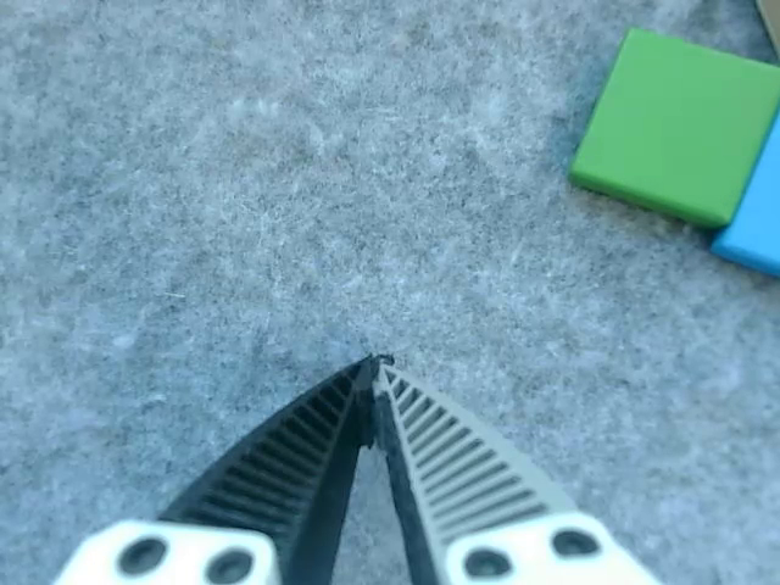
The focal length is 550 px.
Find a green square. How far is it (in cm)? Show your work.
Location: (684, 115)
Opposite edges: (651, 208), (704, 48)
Apparent size = sqrt((704 - 651)**2 + (208 - 48)**2) = 169 px
Physical size ~ 3.6 cm
Distance = focal length * physical size / apparent size = 550 * 3.6 / 169 = 11.7 cm
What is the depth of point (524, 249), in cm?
13.1
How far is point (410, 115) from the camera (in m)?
0.137
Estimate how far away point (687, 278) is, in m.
0.125
